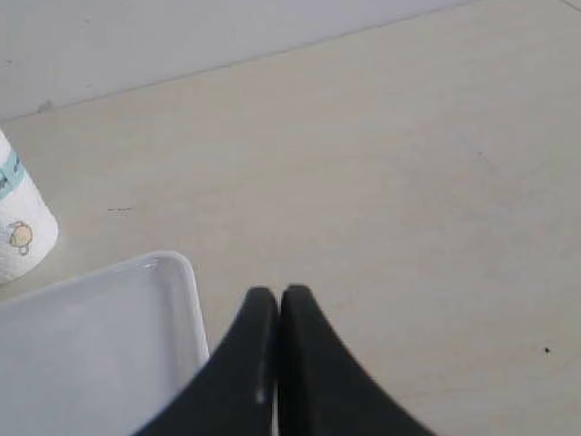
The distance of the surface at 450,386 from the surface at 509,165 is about 7.4 in.
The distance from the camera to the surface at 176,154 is 20.7 in.
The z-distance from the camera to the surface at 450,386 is 11.6 in.
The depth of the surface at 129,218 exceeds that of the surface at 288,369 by 14.4 in.
